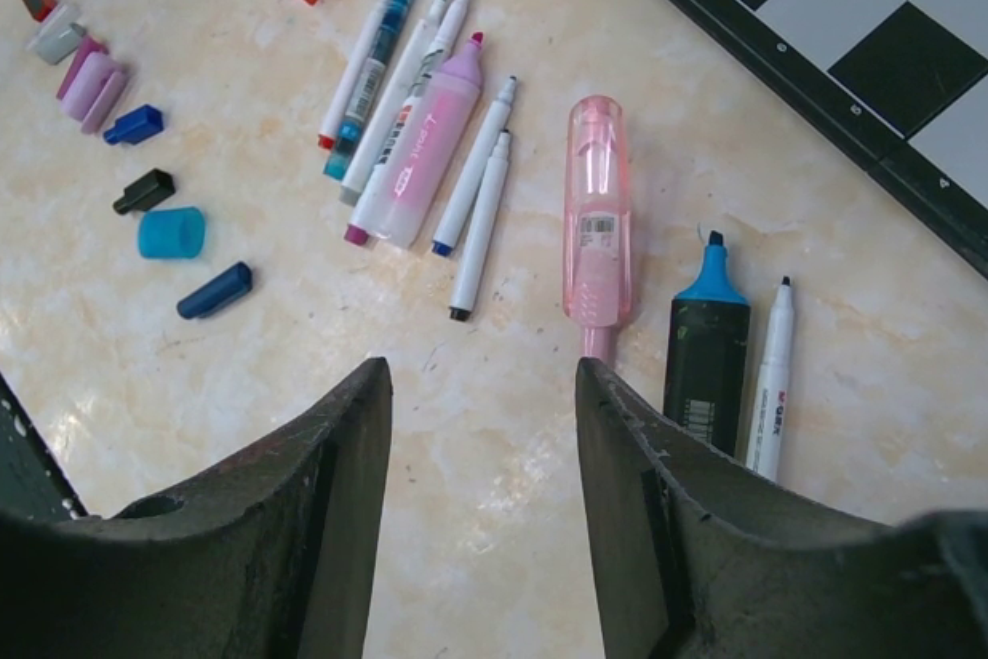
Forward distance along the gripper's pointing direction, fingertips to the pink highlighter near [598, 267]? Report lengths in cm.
9.3 centimetres
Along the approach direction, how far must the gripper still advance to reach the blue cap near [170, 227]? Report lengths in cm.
16.4 centimetres
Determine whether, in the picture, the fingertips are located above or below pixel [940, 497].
Above
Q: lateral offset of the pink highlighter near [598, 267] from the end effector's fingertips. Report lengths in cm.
4.1 centimetres to the right
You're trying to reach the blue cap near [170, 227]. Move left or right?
Left
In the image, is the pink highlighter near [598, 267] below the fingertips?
No
